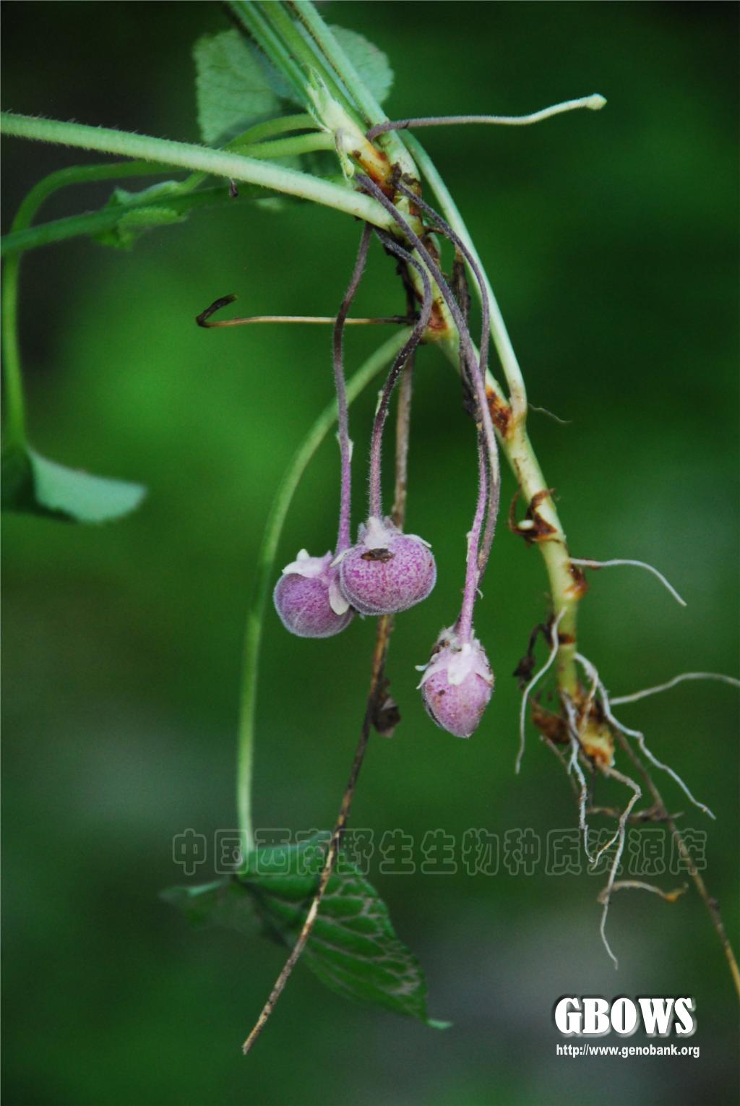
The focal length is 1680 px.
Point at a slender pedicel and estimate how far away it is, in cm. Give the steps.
Location: (320, 575)
Edges: (310, 635), (366, 223)
Size in pixels = sqrt((366 - 310)^2 + (635 - 223)^2) = 416 px
Real size ≈ 3.3 cm
Distance = focal length * real size / size in pixels = 1680 * 3.3 / 416 = 13.3 cm
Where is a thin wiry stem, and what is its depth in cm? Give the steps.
Location: (343, 392)
Edges: (339, 551), (365, 223)
Size in pixels = sqrt((365 - 339)^2 + (551 - 223)^2) = 329 px
Real size ≈ 2.5 cm
Distance = focal length * real size / size in pixels = 1680 * 2.5 / 329 = 12.8 cm
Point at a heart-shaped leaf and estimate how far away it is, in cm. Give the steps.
Location: (335, 932)
Edges: (174, 887), (444, 1024)
Size in pixels = sqrt((444 - 174)^2 + (1024 - 887)^2) = 303 px
Real size ≈ 2.8 cm
Distance = focal length * real size / size in pixels = 1680 * 2.8 / 303 = 15.5 cm
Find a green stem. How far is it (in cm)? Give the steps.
Location: (268, 574)
Edges: (250, 849), (405, 327)
Size in pixels = sqrt((405 - 250)^2 + (849 - 327)^2) = 545 px
Real size ≈ 4.9 cm
Distance = focal length * real size / size in pixels = 1680 * 4.9 / 545 = 15.1 cm
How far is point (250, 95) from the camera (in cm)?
14.9
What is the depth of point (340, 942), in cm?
15.4
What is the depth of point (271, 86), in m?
0.149
